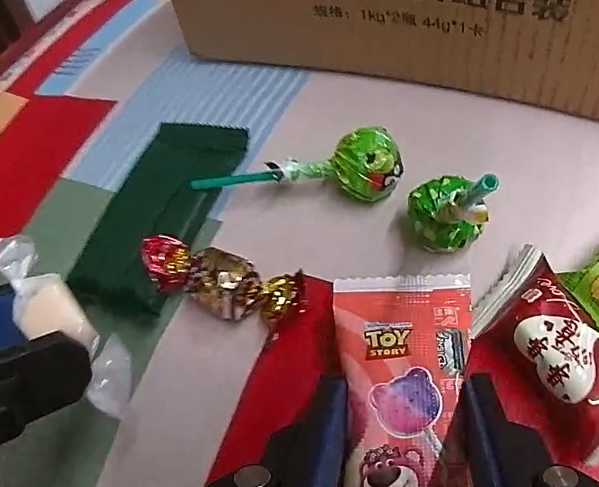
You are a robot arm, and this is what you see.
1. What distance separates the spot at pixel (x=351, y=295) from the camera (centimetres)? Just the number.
12.6
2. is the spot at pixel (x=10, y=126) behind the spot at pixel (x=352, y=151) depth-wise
Yes.
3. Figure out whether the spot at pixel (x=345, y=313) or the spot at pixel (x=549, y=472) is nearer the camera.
spot at pixel (x=549, y=472)
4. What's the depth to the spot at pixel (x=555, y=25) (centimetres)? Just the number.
14.4
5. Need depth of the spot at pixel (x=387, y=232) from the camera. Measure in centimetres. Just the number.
16.5
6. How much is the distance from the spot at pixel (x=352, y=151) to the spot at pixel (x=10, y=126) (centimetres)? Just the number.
25.2
